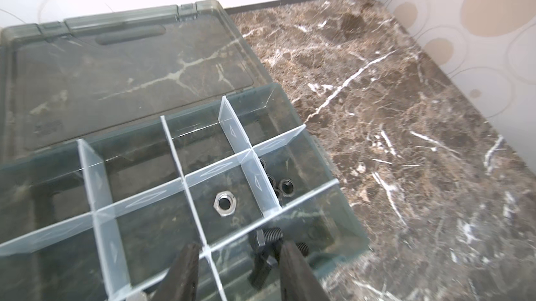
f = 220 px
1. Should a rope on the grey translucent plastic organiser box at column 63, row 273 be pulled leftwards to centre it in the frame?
no
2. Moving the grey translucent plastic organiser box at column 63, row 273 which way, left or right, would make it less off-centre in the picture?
right
